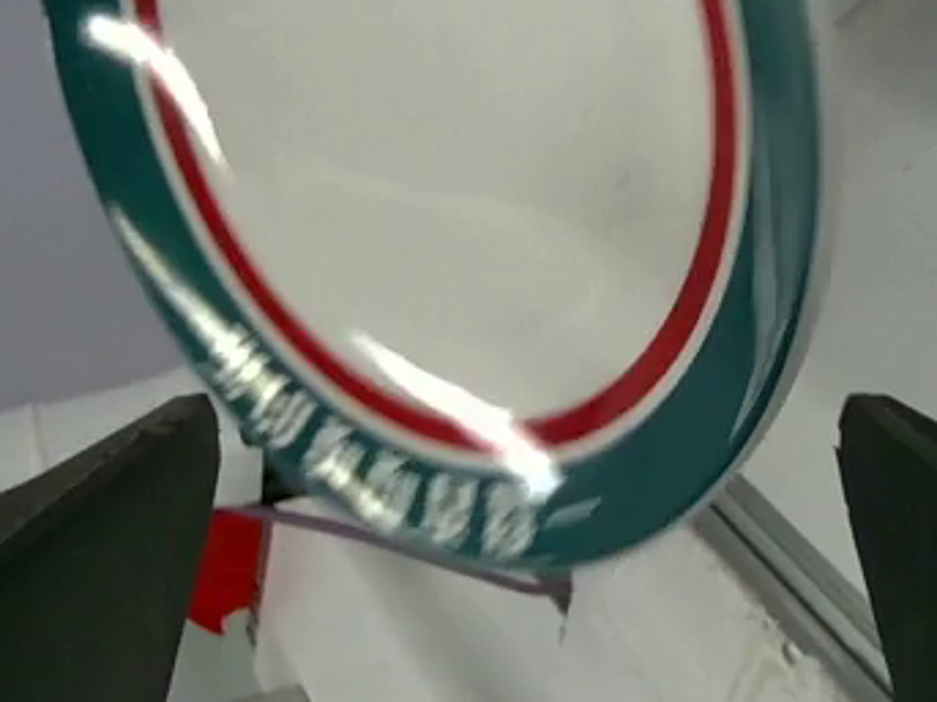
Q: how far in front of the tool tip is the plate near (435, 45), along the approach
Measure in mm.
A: Something like 90 mm.
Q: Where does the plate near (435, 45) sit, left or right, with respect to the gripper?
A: Left.
